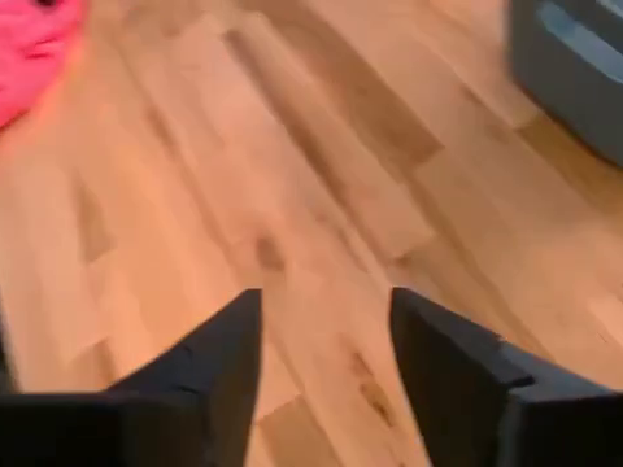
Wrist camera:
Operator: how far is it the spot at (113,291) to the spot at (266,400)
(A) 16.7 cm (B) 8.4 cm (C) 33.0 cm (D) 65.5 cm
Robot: A
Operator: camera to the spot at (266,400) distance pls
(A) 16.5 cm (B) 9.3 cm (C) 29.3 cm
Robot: C
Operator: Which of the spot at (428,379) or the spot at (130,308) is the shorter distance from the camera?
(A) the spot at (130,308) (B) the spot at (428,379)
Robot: B
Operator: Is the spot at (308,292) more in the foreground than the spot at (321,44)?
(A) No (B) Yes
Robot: B
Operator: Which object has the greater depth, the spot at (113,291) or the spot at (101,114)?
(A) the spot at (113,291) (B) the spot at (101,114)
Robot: B
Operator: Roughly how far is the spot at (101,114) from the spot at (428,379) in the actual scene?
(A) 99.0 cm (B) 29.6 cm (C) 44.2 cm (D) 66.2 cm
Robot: C
